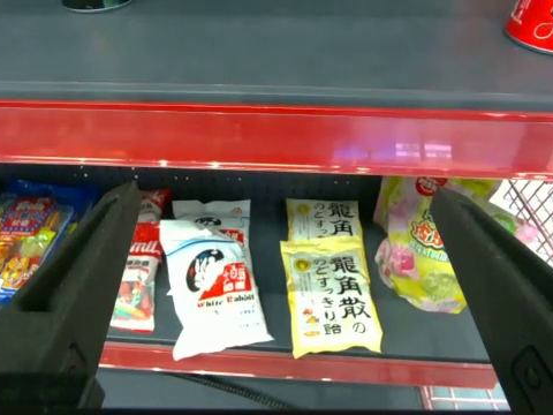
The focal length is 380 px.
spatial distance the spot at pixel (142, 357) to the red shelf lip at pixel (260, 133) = 36 centimeters
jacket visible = no
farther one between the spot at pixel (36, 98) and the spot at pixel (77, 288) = the spot at pixel (36, 98)
